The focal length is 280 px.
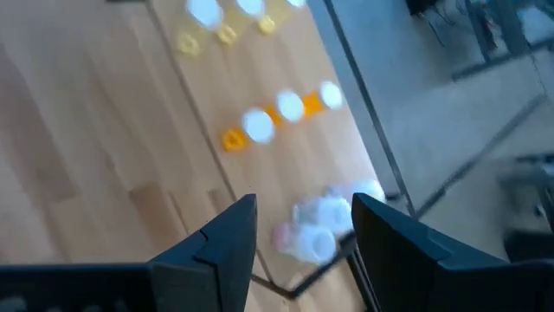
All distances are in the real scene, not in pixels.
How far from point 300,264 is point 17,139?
33.7 cm

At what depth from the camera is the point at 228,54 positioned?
0.293 meters

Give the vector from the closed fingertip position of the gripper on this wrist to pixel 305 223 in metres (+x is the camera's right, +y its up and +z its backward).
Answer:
(0.012, -0.048, -0.169)

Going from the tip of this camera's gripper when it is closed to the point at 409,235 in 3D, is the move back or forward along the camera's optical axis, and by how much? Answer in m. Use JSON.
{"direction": "back", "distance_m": 0.039}

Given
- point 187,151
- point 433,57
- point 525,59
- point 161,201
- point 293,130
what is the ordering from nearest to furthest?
point 293,130, point 161,201, point 187,151, point 433,57, point 525,59

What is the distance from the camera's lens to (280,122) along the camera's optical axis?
250 millimetres

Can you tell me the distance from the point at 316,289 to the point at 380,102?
1.788m

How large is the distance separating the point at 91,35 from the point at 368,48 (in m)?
2.016

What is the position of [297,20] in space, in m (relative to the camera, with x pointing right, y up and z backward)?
(0.018, 0.169, -0.349)

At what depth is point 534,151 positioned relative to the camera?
131.56 inches

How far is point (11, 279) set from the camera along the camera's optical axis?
0.035 metres

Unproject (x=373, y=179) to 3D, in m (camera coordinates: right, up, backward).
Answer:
(0.122, -0.032, -0.377)

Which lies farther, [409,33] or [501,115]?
[501,115]

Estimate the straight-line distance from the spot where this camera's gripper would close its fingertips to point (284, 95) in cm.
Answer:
15.2

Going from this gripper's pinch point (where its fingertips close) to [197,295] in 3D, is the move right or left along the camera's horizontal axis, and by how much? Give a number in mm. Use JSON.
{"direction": "left", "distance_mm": 26}

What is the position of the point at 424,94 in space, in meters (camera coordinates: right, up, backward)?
(1.197, 0.517, -2.356)

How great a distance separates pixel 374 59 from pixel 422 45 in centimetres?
73.0

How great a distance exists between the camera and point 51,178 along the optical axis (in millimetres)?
313

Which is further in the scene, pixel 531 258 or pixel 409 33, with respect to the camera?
pixel 531 258

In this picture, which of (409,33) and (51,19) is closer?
(51,19)

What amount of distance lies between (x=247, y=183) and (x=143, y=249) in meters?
0.182

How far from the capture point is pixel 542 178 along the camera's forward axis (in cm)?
288.1

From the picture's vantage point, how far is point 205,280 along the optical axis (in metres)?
0.053

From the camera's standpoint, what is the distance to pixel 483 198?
2.615 m

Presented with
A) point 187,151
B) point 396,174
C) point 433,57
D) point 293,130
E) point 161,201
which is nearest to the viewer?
point 293,130

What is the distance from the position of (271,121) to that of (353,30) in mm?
2030

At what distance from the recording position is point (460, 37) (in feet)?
8.957
